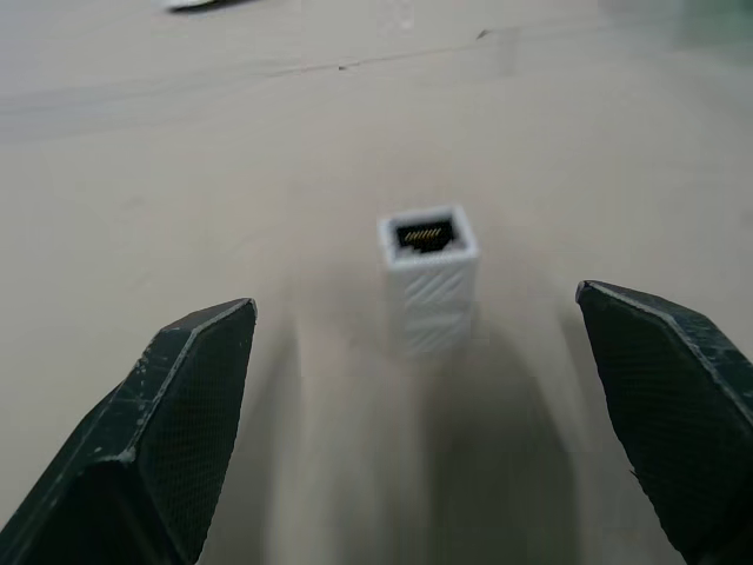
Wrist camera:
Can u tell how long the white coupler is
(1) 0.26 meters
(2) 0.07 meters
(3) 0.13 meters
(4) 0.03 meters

(4)

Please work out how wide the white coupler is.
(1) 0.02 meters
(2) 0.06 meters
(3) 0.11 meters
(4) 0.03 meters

(1)

